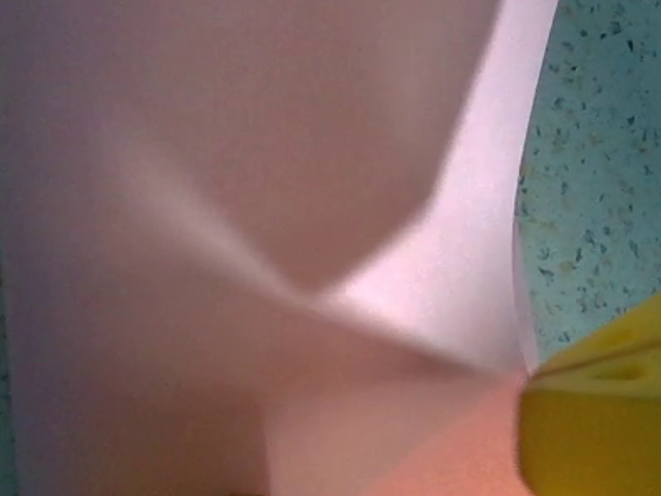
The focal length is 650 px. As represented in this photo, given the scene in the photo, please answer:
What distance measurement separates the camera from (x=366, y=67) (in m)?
0.106

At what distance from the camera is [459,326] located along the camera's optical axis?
0.375 feet

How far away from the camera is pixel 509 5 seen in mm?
129

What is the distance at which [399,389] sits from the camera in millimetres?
105

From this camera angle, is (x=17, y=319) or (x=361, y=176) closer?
(x=17, y=319)

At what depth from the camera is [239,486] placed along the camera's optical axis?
88mm

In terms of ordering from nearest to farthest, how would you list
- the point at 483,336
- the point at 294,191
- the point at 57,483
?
the point at 57,483 < the point at 294,191 < the point at 483,336

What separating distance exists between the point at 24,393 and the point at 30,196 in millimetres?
24

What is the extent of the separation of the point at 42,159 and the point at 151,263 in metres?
0.019

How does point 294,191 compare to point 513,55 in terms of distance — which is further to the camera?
point 513,55

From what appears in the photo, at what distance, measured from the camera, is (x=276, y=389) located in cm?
9.2

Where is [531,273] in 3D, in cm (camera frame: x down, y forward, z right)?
(0.5, 12.9, 3.8)

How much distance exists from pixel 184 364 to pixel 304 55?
49 mm

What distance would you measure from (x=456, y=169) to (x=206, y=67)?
0.156 feet

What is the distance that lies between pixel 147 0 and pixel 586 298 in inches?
3.99

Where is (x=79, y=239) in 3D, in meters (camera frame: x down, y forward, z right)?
(-0.001, 0.079, -0.032)

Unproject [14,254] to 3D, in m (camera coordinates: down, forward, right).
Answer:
(0.001, 0.076, -0.038)

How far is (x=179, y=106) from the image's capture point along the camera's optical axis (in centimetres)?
8.8

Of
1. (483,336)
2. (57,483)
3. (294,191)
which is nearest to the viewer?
(57,483)

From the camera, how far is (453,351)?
4.45 inches

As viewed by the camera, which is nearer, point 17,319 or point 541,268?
point 17,319

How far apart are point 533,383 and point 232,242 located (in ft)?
0.147

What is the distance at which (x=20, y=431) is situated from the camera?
7.4 cm
